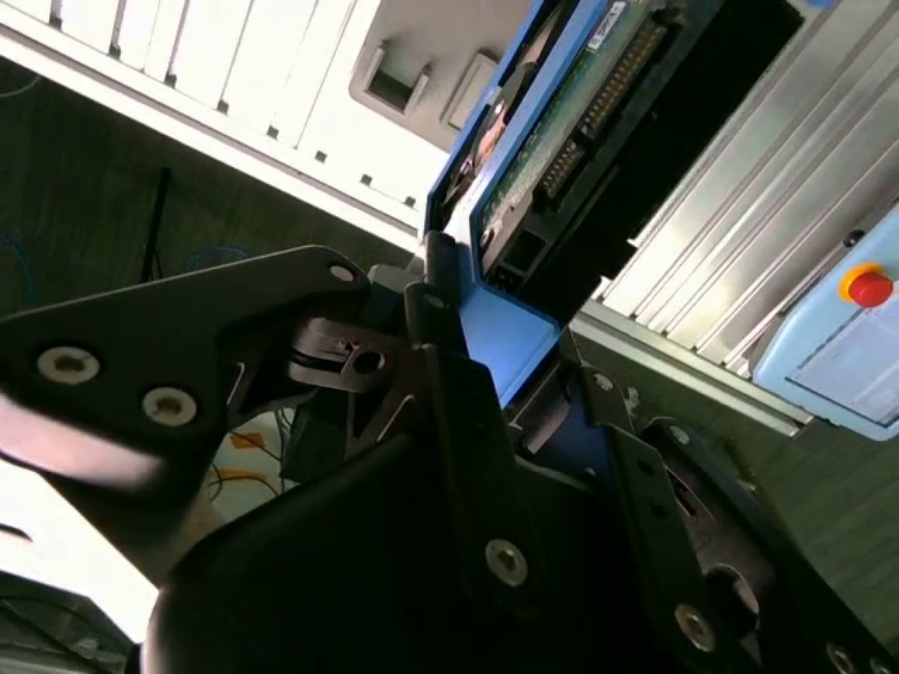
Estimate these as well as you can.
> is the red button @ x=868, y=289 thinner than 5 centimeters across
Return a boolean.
true
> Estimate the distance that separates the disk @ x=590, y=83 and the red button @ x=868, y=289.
Estimated: 17.7 inches.
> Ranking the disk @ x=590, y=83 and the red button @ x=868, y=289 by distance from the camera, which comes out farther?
The red button is farther.
